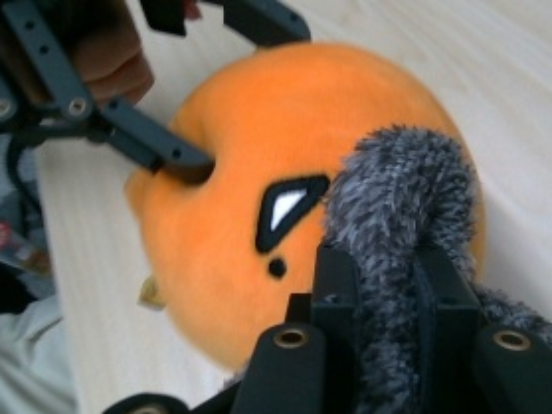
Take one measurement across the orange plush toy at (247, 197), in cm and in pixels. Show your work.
Real span ~ 11.1 cm
Endpoints: (159, 289), (382, 59)
Span in pixels = sqrt((382 - 159)**2 + (289 - 59)**2) = 320 px
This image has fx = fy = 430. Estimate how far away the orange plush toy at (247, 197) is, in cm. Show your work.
Distance from the camera = focal length * real span / span in pixels = 430 * 11.1 / 320 = 14.9 cm
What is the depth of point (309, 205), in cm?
11.0
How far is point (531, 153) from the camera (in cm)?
21.4
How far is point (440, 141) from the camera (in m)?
0.110
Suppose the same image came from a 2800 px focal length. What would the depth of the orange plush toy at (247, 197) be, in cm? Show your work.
Distance from the camera = focal length * real span / span in pixels = 2800 * 11.1 / 320 = 97.1 cm
